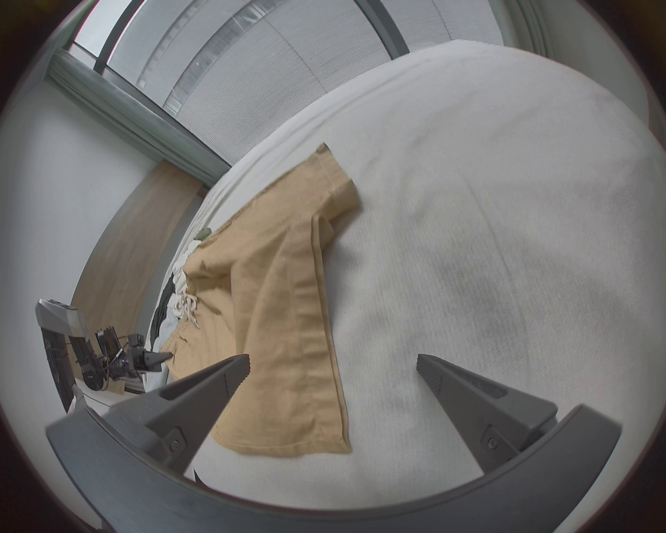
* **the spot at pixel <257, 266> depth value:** 18.0 cm
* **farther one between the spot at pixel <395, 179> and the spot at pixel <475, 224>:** The spot at pixel <395, 179>
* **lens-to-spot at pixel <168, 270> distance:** 76.7 cm
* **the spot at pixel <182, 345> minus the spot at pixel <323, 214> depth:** 13.7 cm
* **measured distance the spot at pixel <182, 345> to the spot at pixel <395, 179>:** 49.2 cm
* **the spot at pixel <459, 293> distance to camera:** 9.5 cm
